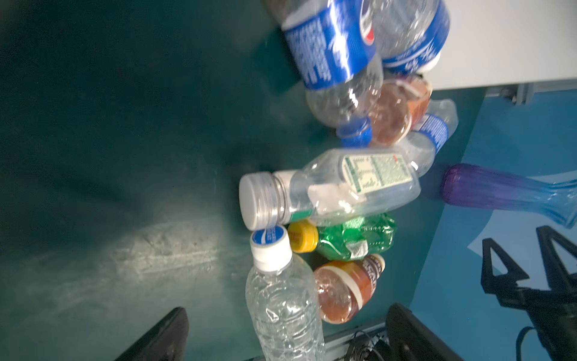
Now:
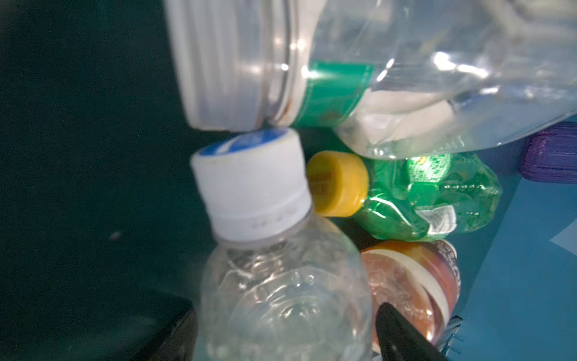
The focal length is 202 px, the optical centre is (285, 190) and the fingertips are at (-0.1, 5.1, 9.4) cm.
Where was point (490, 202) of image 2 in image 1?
[389, 236]
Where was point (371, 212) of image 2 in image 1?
[321, 248]
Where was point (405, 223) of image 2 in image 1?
[338, 253]
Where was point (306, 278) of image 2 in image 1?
[289, 284]
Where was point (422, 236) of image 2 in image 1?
[348, 259]
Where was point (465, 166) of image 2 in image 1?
[374, 217]
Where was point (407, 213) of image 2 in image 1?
[340, 247]
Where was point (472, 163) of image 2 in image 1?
[378, 215]
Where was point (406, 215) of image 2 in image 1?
[339, 249]
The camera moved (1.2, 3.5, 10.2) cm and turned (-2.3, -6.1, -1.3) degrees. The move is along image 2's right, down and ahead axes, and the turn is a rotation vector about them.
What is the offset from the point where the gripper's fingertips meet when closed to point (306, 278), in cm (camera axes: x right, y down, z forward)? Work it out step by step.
Match in image 1: (289, 284)
Lens distortion: small
With the camera's turn undone = (289, 284) rotated by (2.3, 6.1, 1.3) degrees = (308, 275)
Shift in y = 275 − 278 = -3 px, too small to triangulate
Depth by eye ≈ 6.0 cm
Right of the camera ≈ 0.6 cm
Down from the camera ≈ 2.4 cm
From the fingertips = (right, down, depth) − fingertips = (0.6, 2.4, 6.0) − (-0.1, 5.1, 9.4) = (0.7, -2.7, -3.4) cm
If I closed now, would that point be between the fingertips? no
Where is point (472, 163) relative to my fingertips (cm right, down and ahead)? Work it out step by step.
Match in image 1: (378, 215)
Lens distortion: small
With the camera's turn undone = (378, 215) rotated by (2.3, 6.1, 1.3) degrees = (404, 210)
Shift in x = 404 − 472 = -68 px
Pixels from centre = 404 − 285 = 119 px
Depth = (focal length × move right − pixels from centre × move ahead) / shift = (202 × 1.2 − 119 × 10.2) / (-68) = (242.4 − 1213.8) / (-68) = -971.4 / (-68) = 14.3 cm
Right of the camera = (x − centre x) × depth / focal length = (472 − 285) × 14.3 / 202 = 13.2 cm
Down from the camera = (y − centre y) × depth / focal length = (163 − 190) × 14.3 / 202 = -1.9 cm
From the fingertips = (right, down, depth) − fingertips = (13.2, -1.9, 14.3) − (-0.1, 5.1, 9.4) = (13.3, -7.0, 4.9) cm
If I closed now, would that point be between the fingertips? no
